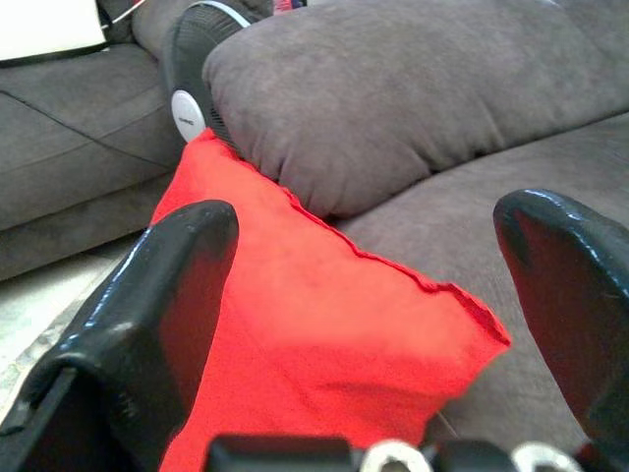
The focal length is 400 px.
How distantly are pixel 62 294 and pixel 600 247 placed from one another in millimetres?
1120

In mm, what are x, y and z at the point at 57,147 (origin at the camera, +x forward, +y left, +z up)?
(793, 508, 163)

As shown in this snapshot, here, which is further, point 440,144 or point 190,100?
point 190,100

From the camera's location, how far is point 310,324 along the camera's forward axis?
23.7 cm

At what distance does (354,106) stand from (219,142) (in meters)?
0.169

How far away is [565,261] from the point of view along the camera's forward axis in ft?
0.247

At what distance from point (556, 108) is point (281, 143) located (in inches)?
12.76

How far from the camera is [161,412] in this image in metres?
0.064

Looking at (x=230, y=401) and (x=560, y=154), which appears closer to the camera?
(x=230, y=401)

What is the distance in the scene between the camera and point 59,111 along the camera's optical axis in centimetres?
79.3

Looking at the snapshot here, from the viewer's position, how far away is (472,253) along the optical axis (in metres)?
0.308

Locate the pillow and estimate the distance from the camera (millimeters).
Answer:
(323, 334), 230 millimeters

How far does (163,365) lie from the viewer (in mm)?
63

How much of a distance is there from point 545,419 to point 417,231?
0.164m

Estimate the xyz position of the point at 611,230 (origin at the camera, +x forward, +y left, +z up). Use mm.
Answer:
(71, -54, 0)

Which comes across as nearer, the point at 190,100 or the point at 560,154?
the point at 560,154

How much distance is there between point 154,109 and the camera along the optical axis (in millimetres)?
841

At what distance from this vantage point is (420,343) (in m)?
0.207
